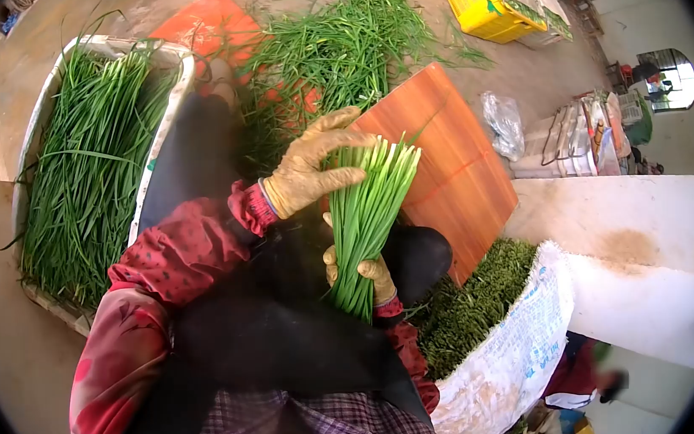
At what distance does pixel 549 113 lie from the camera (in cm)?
133.5

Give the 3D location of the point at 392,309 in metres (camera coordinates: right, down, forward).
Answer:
(0.073, 0.150, 0.400)

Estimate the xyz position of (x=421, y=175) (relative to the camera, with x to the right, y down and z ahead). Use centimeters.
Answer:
(18.2, -10.0, 61.1)

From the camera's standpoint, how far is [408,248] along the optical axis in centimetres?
46.0

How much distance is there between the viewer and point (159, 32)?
23.47 inches

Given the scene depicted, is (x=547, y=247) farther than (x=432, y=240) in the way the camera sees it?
Yes

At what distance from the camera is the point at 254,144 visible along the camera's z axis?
2.444 feet

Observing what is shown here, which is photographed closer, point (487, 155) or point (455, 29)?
point (487, 155)

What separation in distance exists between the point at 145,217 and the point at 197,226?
0.191m

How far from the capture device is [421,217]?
62.3 cm

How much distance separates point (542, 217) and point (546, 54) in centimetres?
182.7

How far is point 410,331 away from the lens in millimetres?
405

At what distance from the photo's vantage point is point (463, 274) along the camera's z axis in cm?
69.4

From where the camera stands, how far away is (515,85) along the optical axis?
46.12 inches

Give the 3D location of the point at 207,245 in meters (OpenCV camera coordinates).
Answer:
(-0.156, 0.032, 0.260)

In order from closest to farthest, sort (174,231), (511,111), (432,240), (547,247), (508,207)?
1. (174,231)
2. (432,240)
3. (547,247)
4. (508,207)
5. (511,111)

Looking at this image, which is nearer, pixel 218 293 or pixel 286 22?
pixel 218 293

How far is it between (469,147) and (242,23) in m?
0.894

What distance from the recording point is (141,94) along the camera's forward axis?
382 mm

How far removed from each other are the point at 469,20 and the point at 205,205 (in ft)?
4.914

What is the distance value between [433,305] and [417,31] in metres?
1.160

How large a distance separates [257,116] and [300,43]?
0.292 metres

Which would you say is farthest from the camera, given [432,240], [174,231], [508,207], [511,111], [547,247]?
[511,111]
